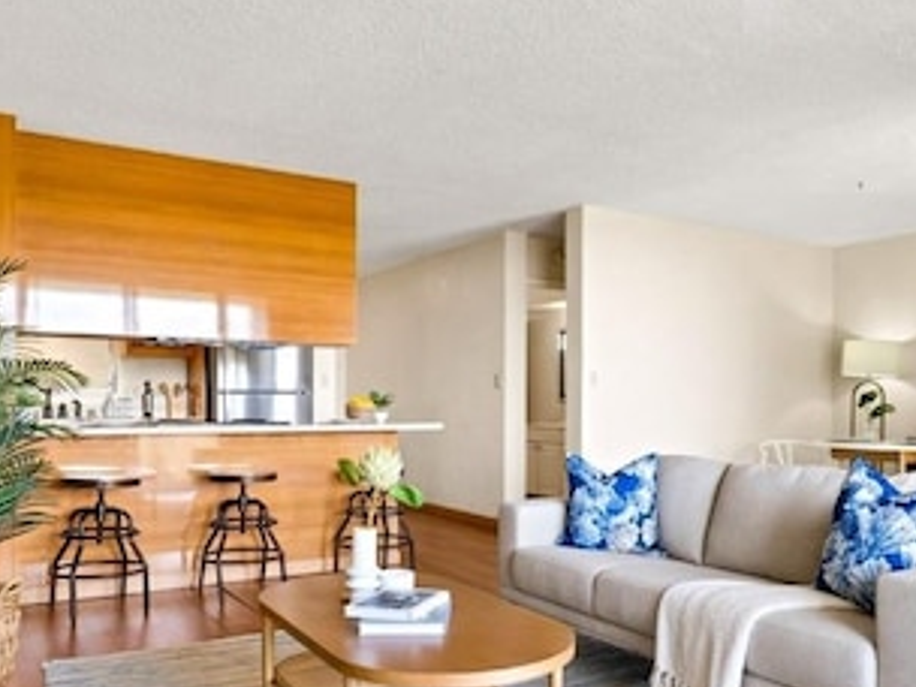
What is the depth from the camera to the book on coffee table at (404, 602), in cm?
232.4
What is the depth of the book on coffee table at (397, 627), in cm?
222.9
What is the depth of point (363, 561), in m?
2.570
